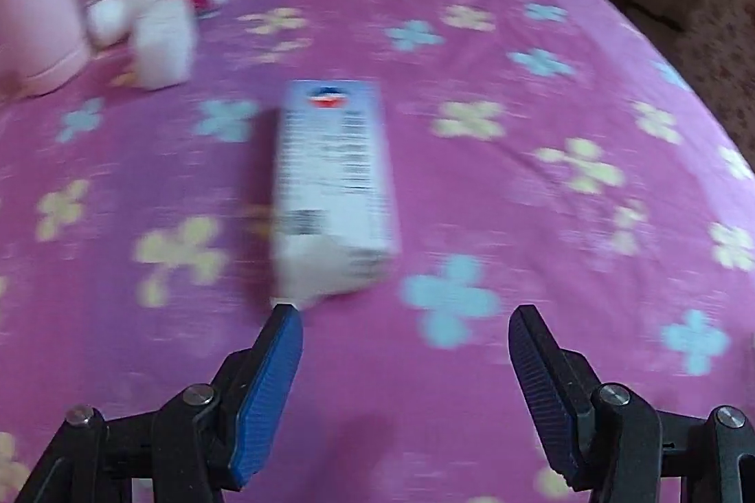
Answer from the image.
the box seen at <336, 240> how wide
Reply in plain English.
The real-world width of the box seen at <336, 240> is close to 2.0 in.

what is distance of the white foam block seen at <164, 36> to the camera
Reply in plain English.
The distance between the lens and the white foam block seen at <164, 36> is 8.4 in.

